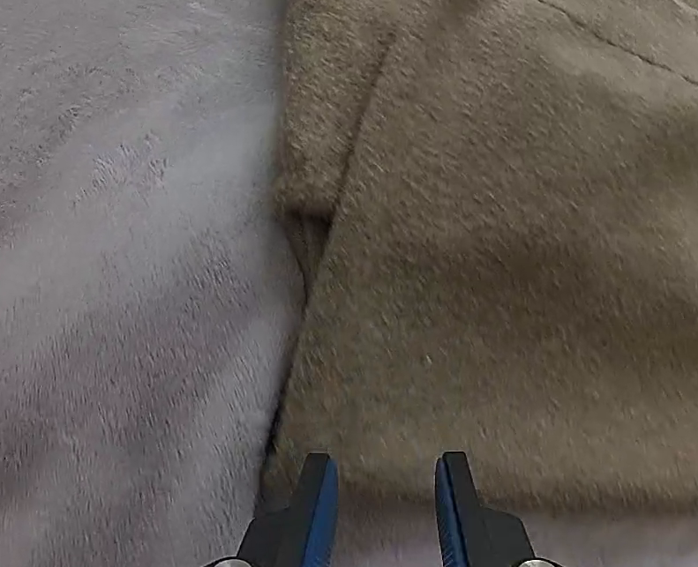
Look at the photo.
| the surface at column 250, row 513 distance from lens (centimetres) | 13.5 |
| the surface at column 351, row 414 z-depth (centimetres) | 14.8 |
| true distance the surface at column 325, row 410 to the surface at column 182, row 94 (centimetres) | 10.6 |
| the surface at column 182, row 94 distance from viewpoint (centimetres) | 15.9 |
| sensor-to-surface at column 325, row 410 distance (centimetres) | 14.6 |
